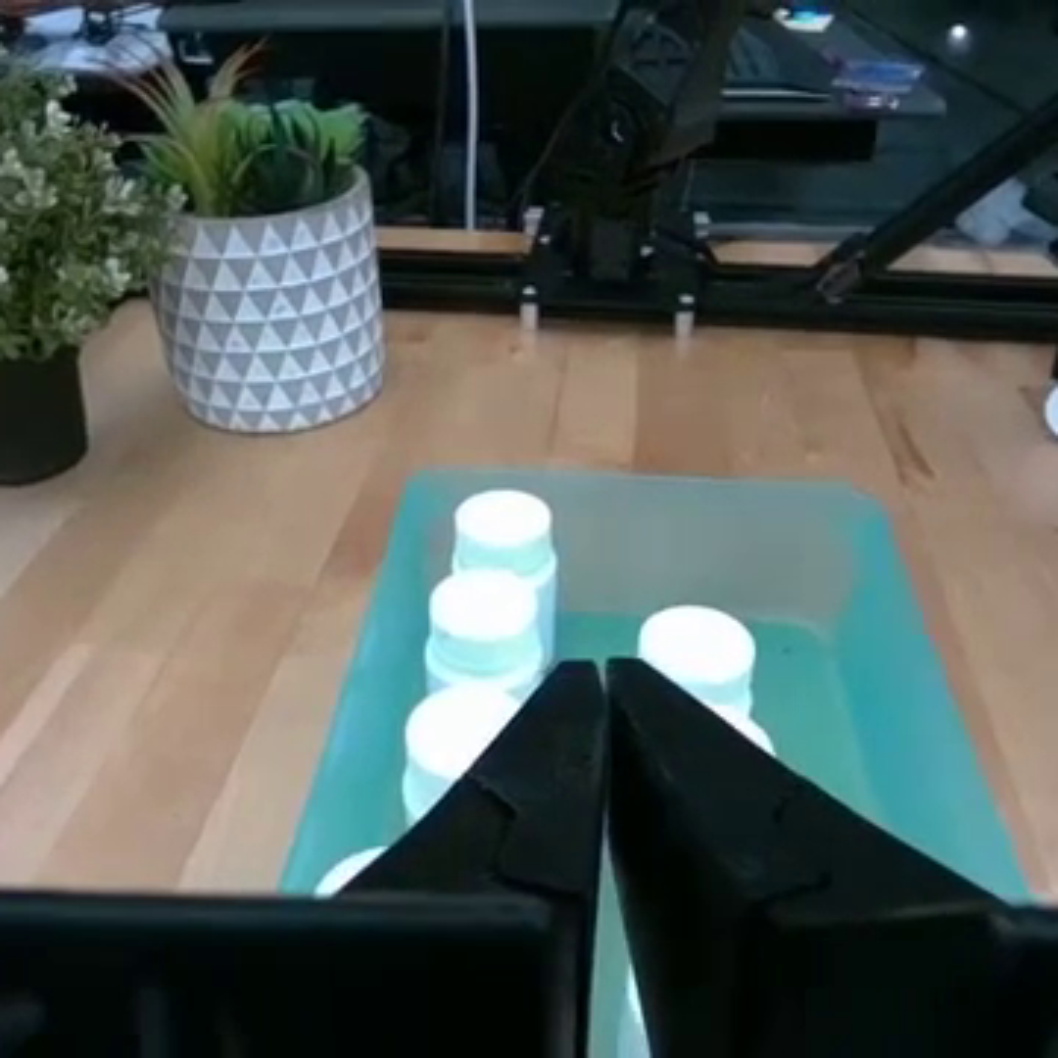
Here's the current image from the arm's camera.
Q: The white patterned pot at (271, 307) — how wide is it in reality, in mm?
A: About 123 millimeters.
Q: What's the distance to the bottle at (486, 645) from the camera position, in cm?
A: About 31.2 centimeters.
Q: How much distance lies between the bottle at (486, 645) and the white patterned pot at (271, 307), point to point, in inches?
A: About 11.0 inches.
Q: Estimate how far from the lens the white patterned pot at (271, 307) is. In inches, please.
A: About 20.1 inches.
